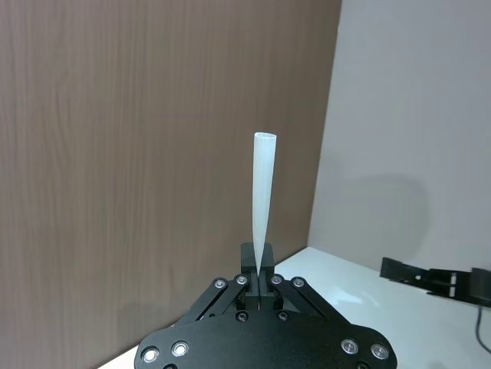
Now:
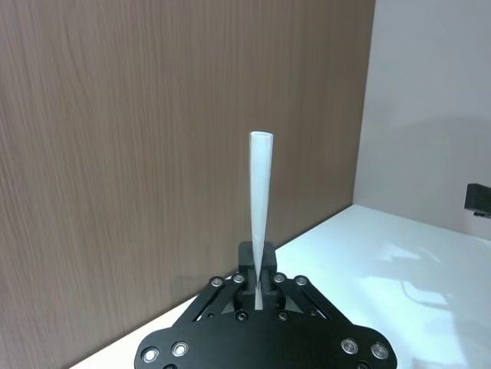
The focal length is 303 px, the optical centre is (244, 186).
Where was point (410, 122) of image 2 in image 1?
[361, 177]
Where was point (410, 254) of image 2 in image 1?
[354, 298]
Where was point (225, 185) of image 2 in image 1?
[191, 227]
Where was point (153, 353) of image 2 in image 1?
on the gripper
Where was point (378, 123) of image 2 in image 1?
[335, 174]
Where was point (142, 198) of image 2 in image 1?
[112, 237]
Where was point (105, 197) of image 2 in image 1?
[78, 236]
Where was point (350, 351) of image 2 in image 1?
on the gripper
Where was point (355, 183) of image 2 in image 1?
[312, 226]
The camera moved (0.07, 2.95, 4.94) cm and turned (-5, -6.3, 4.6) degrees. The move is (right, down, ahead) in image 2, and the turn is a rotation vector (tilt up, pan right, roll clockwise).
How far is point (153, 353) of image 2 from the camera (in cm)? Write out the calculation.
Match in image 1: it moves with the camera, so can't triangulate
Depth ≈ 12.6 cm
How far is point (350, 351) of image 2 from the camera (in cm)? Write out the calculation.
Match in image 1: it moves with the camera, so can't triangulate
Depth ≈ 12.1 cm
